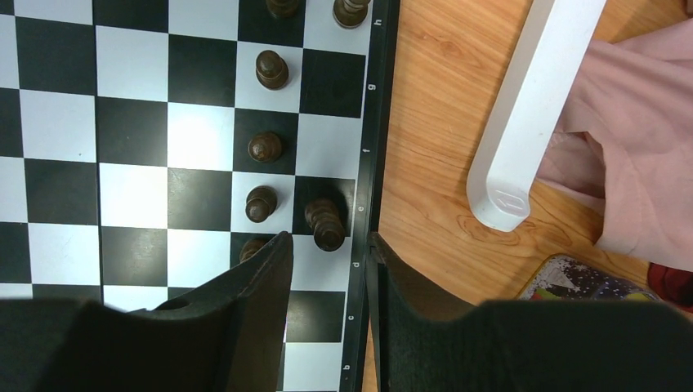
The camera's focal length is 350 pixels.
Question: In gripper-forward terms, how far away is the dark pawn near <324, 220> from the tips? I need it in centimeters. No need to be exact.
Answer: 1 centimeter

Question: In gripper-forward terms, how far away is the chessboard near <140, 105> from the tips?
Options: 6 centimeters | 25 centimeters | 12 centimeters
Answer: 6 centimeters

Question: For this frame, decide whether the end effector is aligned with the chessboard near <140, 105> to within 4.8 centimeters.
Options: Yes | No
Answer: No

